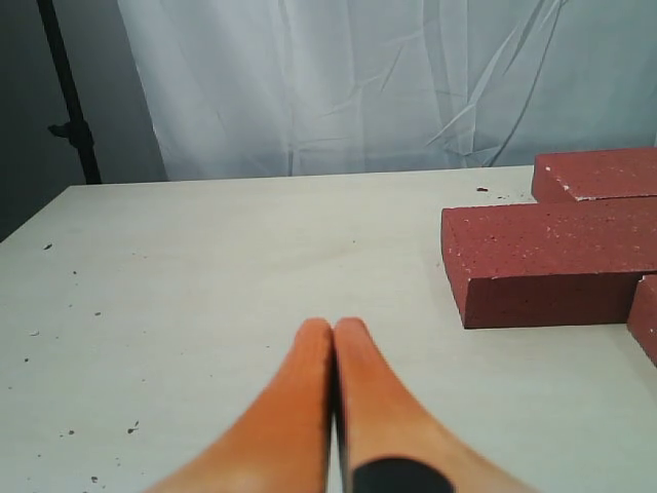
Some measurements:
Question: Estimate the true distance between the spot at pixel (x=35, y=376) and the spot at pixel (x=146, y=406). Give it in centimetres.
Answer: 10.3 centimetres.

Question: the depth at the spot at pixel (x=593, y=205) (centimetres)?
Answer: 46.5 centimetres.

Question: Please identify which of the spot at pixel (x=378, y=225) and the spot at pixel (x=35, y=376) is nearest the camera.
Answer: The spot at pixel (x=35, y=376).

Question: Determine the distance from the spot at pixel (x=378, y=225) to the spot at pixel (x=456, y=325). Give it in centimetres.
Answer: 18.0 centimetres.

